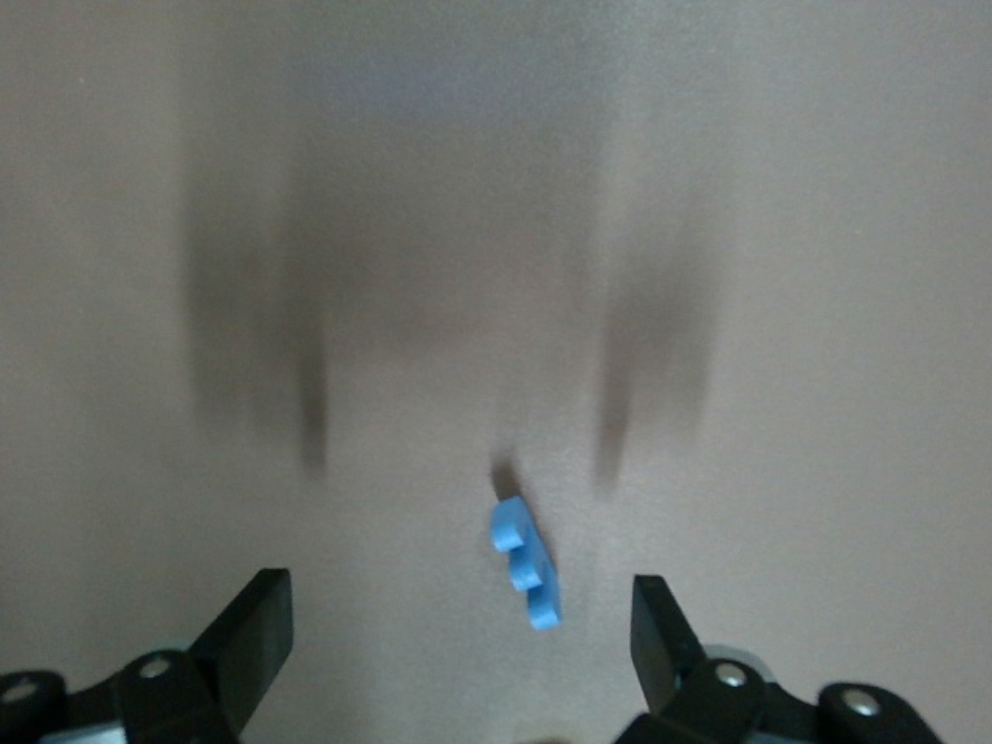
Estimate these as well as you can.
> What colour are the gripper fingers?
Black.
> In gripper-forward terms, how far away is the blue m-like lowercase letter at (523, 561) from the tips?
~1.2 cm
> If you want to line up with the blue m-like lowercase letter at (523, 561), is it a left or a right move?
Right
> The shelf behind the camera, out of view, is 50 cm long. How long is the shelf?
The shelf is 50 cm long.
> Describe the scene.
A small object with a scalloped edge lies on a plain, greyish surface. Two gripper fingers reach in from the bottom corners, and soft shadows fall across the surface.
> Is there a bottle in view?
No, there isn't.
